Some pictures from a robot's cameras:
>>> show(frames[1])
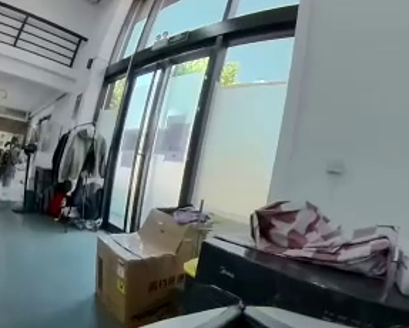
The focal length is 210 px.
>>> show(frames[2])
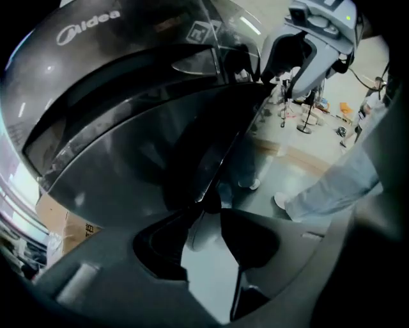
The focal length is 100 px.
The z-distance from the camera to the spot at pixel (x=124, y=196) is 0.3 feet.
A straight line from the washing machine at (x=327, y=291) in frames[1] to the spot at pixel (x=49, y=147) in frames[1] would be 16.0 feet long.
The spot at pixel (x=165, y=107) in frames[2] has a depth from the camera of 0.3 feet.
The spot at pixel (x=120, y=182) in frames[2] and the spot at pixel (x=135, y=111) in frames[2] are 0.2 feet apart.
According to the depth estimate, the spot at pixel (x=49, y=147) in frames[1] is 12.8 feet from the camera.
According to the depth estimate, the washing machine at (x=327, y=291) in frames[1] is 1.0 feet from the camera.
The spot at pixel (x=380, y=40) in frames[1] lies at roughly 3.4 feet from the camera.
